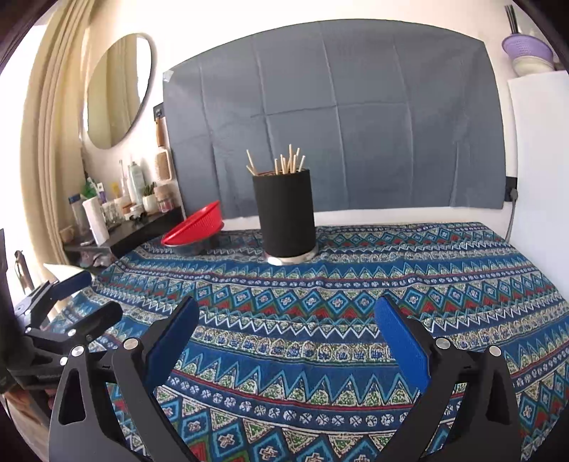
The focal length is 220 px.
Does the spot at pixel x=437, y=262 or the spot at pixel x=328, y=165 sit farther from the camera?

spot at pixel x=328, y=165

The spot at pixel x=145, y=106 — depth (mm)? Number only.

631

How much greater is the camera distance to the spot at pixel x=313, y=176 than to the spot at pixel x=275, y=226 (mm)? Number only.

220

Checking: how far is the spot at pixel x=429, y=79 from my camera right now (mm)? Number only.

398

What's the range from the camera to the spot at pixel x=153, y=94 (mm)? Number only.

604

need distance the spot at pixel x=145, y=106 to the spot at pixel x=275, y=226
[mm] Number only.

770

